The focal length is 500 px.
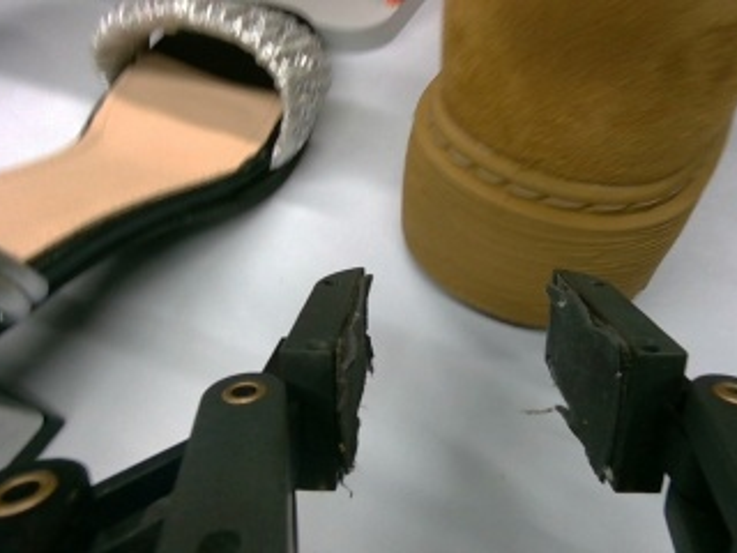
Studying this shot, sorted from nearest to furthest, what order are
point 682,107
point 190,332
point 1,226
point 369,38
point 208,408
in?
point 208,408, point 682,107, point 1,226, point 190,332, point 369,38

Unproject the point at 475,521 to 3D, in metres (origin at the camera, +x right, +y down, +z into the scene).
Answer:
(0.026, 0.058, 0.117)

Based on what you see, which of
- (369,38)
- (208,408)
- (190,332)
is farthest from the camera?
(369,38)

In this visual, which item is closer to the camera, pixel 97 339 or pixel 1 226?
pixel 1 226

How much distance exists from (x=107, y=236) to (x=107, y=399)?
4.5cm

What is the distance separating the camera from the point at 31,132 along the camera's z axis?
21.7cm

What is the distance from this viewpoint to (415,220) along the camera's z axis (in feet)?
0.480

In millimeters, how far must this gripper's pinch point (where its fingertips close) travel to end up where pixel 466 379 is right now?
36

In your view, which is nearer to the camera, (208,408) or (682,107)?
(208,408)

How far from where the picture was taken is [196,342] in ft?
0.499

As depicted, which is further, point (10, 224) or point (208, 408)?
point (10, 224)

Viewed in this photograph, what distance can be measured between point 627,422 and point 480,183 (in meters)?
0.070

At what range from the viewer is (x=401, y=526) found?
11.7 cm

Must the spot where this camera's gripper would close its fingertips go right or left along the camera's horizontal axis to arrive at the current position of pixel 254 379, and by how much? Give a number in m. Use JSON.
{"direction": "left", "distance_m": 0.035}

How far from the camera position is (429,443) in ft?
0.422

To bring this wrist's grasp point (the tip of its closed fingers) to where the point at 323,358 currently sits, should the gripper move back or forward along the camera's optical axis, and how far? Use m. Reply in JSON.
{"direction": "back", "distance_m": 0.039}

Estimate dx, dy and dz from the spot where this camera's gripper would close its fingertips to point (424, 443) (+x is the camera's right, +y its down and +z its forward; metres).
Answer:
(-0.004, 0.037, 0.018)

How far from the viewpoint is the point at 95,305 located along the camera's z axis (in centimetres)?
16.2

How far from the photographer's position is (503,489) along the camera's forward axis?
0.394ft

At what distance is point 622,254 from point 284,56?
12.2 centimetres

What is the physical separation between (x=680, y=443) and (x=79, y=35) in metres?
0.308

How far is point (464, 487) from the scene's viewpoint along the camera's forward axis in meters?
0.121

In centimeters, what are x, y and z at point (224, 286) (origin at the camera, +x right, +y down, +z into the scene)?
(-4.5, 0.3, 16.3)

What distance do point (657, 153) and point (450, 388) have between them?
0.078 metres

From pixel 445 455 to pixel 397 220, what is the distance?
0.269 ft

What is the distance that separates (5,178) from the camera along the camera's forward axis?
0.479ft

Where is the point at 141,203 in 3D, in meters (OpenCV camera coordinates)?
(-0.062, -0.020, 0.145)
